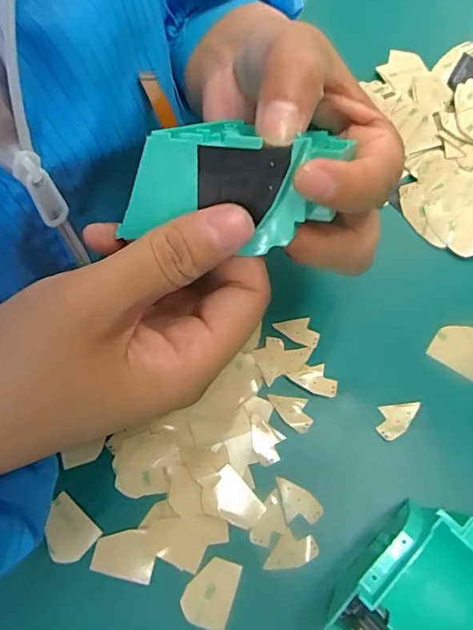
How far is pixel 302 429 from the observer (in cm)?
25.5

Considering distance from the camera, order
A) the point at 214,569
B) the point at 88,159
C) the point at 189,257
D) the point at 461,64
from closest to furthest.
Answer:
the point at 189,257, the point at 88,159, the point at 214,569, the point at 461,64

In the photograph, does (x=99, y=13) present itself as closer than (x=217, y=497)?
Yes

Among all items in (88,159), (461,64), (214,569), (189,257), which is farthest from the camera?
(461,64)

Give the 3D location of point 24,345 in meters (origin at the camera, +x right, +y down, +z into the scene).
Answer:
(-0.062, 0.009, 0.145)

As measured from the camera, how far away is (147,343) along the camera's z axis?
165 millimetres

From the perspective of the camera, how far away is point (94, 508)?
0.243 metres

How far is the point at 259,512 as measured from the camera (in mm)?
241

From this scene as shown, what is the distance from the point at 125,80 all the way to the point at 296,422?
0.576 feet

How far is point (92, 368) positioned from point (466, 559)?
17.7 cm

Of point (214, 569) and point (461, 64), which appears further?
point (461, 64)

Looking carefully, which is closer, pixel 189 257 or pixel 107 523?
pixel 189 257

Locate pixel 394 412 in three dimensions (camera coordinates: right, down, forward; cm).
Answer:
(8.2, 5.1, 25.6)

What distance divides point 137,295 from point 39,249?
6.5 cm

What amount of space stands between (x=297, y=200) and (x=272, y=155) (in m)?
0.017

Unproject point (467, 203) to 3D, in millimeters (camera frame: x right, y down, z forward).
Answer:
(136, -66, 290)

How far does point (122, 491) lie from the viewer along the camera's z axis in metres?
0.244

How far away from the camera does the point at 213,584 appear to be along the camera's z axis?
0.756 feet

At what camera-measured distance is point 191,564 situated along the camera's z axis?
0.761ft

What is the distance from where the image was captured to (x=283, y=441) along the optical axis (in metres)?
0.253

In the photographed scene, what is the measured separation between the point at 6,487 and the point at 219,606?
11.4cm

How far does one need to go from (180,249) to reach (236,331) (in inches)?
1.43

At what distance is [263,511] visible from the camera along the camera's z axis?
24.1cm
